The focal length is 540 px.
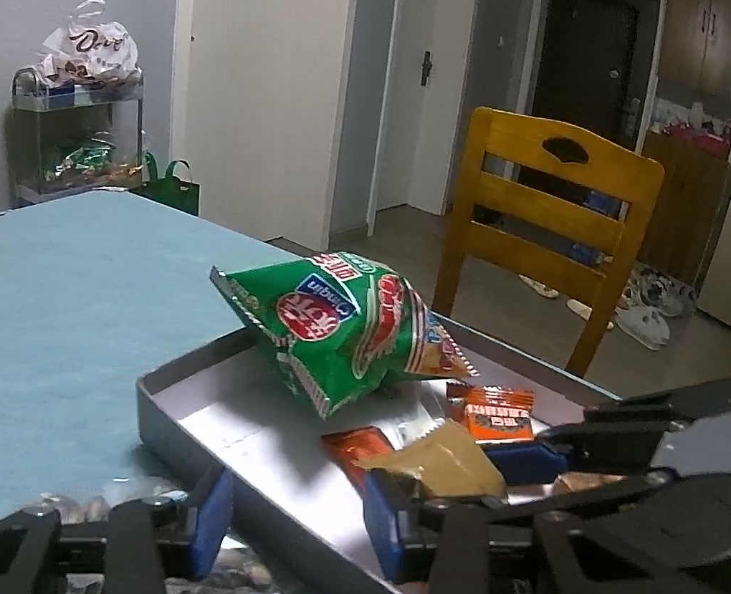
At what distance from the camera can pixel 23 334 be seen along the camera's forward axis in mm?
332

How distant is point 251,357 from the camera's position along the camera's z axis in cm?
32.3

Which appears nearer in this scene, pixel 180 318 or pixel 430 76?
pixel 180 318

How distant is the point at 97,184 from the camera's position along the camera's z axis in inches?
52.32

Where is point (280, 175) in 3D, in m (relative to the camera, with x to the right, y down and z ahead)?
(-0.383, -0.570, 2.420)

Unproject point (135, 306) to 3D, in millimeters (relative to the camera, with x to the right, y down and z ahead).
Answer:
(-180, 5, 393)

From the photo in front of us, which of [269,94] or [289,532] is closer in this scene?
[289,532]

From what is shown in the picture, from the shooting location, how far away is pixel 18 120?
1.200 meters

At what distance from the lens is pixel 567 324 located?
7.677ft

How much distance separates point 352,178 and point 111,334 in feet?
7.674

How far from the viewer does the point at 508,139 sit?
109.3 cm

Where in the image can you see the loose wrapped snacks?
(206, 590)

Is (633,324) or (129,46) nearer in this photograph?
(129,46)

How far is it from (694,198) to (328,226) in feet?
7.981

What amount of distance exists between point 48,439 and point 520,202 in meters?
1.031

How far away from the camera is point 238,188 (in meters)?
2.191

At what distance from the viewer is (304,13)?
2.093m

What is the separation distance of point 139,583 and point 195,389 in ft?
0.751
